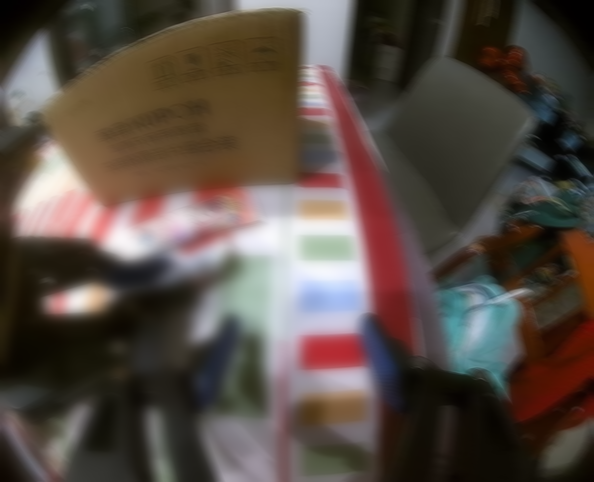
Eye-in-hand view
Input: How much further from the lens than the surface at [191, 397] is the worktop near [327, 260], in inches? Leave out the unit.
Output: 4.0
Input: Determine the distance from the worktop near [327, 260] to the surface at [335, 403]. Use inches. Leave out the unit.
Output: 3.9
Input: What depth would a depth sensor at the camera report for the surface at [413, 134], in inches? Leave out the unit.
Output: 21.3
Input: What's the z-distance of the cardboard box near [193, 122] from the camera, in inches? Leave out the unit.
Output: 5.1
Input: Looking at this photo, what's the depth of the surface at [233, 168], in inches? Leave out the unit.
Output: 6.9
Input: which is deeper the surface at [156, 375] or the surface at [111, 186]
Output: surface at [111, 186]
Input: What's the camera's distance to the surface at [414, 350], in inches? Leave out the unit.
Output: 5.2
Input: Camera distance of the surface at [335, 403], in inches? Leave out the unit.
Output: 4.6
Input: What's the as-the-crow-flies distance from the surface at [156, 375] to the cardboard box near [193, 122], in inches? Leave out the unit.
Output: 6.1
